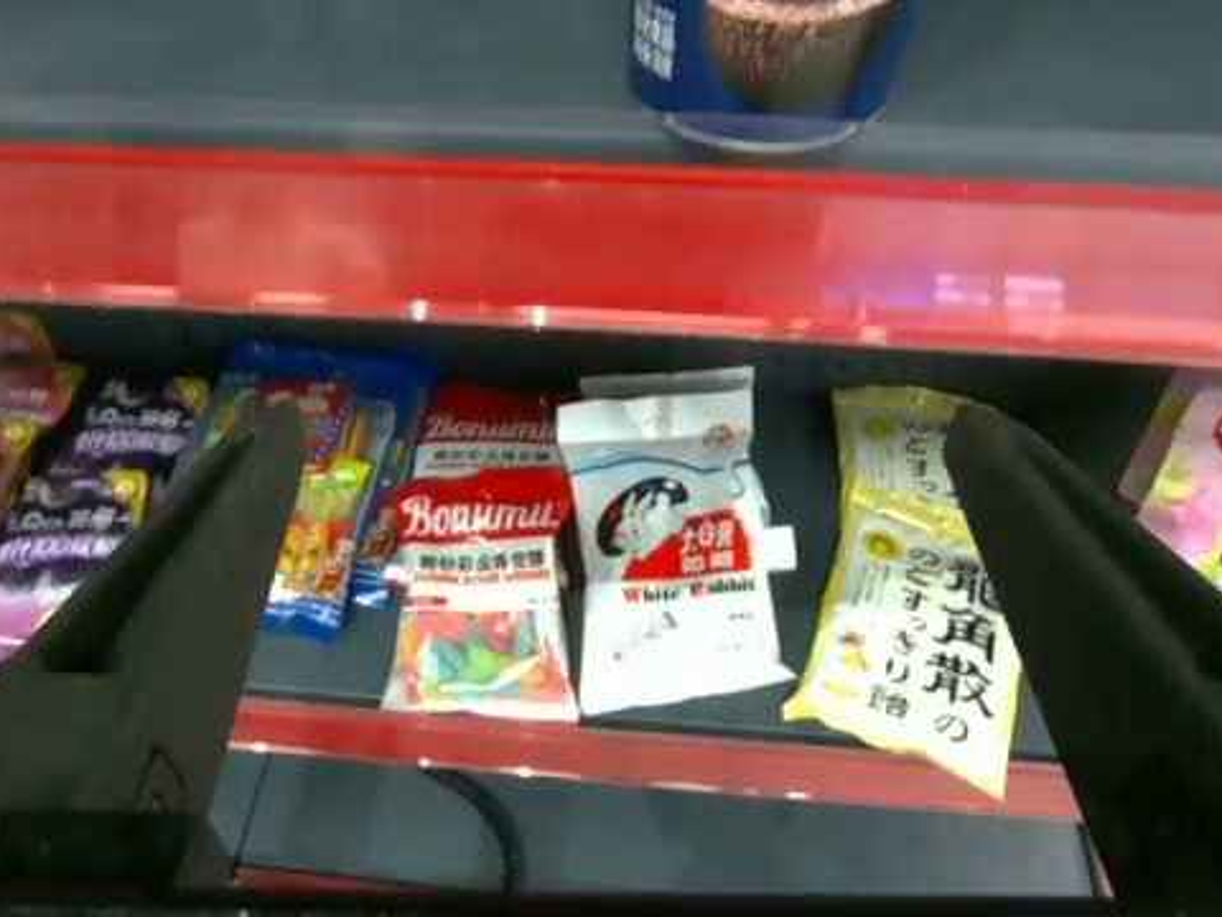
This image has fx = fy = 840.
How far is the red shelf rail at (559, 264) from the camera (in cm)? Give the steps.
Actual size ≈ 4.0 cm
Edges: (556, 326), (564, 163)
Size in the image = √((564 − 556)² + (326 − 163)²) = 163 px
Distance = focal length × actual size ÷ size in the image = 840 × 4.0 ÷ 163 = 20.6 cm
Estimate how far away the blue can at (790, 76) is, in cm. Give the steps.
Actual size ≈ 6.1 cm
Edges: (632, 76), (894, 76)
Size in the image = 894 − 632 = 262 px
Distance = focal length × actual size ÷ size in the image = 840 × 6.1 ÷ 262 = 19.6 cm
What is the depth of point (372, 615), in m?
0.58
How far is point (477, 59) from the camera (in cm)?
22.7
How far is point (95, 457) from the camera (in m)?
0.66
